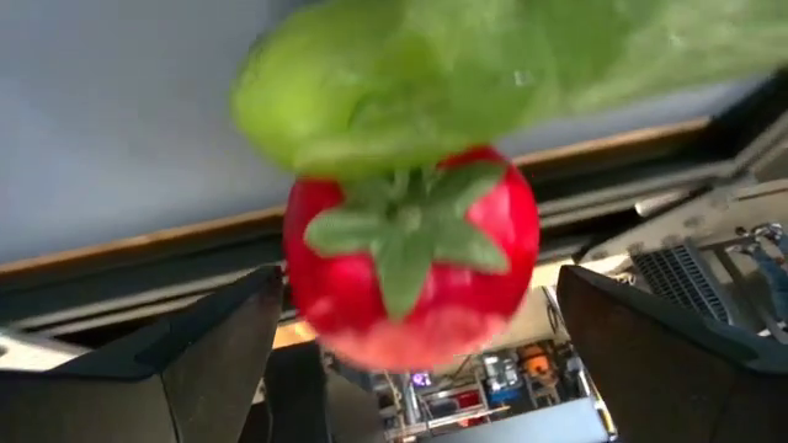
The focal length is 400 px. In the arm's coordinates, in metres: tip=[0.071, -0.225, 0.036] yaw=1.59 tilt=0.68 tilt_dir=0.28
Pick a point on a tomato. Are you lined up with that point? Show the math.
Tomato: pixel (413, 257)
Spot straight below the gripper: (432, 290)
Error right in the picture: about -0.005 m
Error up in the picture: about 0.010 m
Picture right, in the arm's axes = (cos(yaw), sin(yaw)) = (cos(1.59), sin(1.59)) = (-0.019, 1.000)
Picture up, in the arm's axes = (-sin(yaw), cos(yaw)) = (-1.000, -0.019)
Move = error right * picture right + error up * picture up = -0.005 * (-0.019, 1.000) + 0.010 * (-1.000, -0.019) = (-0.010, -0.005) m
Goal = tip + move = (0.071, -0.225) + (-0.010, -0.005) = (0.061, -0.230) m
Length of the move = sqrt((-0.010)^2 + (-0.005)^2) = 0.011 m
Lined up (within 0.02 m)? 0.011 < 0.02, so yes
